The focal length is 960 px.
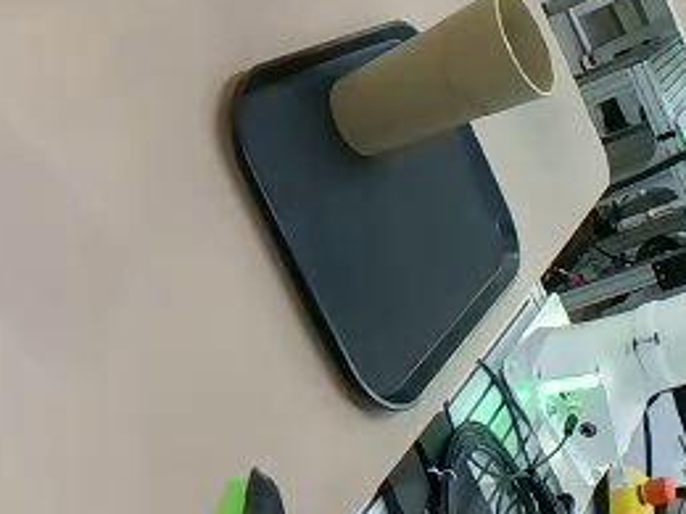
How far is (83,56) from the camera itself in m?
0.536

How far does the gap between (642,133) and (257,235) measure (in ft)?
7.589

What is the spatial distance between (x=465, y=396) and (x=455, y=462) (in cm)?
9.7

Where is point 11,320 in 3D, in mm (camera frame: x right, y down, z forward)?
(-162, 32, 448)

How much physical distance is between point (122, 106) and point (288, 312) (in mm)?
170

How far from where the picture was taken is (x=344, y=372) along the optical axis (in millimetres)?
647

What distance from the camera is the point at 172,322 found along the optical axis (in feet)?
1.754

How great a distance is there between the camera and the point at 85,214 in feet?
1.657

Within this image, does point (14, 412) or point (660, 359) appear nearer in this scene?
point (14, 412)

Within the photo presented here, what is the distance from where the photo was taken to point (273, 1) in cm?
71.5

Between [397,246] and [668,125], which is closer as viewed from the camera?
[397,246]

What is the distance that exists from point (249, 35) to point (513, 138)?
41.6 cm

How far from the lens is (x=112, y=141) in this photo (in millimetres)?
537

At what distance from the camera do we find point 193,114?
60.1cm

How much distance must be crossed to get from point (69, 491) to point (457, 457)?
59.4cm

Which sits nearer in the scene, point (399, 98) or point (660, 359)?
point (399, 98)

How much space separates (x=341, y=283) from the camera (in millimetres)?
676

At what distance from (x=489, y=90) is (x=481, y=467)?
505mm

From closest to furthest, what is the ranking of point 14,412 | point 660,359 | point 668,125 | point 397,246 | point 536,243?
point 14,412 → point 397,246 → point 536,243 → point 660,359 → point 668,125

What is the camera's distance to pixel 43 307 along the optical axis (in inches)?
18.34

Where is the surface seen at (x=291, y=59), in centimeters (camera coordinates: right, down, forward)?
(-3.9, -14.1, 67.7)

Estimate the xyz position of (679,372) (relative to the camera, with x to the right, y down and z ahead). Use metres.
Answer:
(0.409, 0.147, 1.117)

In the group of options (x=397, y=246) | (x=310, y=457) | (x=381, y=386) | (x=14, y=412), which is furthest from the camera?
(x=397, y=246)
